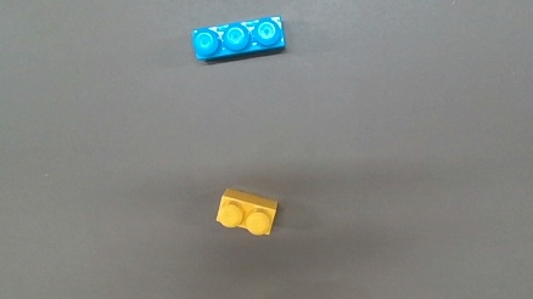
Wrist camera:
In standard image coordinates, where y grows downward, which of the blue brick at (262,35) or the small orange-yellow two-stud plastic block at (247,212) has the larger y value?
the small orange-yellow two-stud plastic block
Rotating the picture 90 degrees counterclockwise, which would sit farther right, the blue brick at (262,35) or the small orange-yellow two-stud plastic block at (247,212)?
the small orange-yellow two-stud plastic block
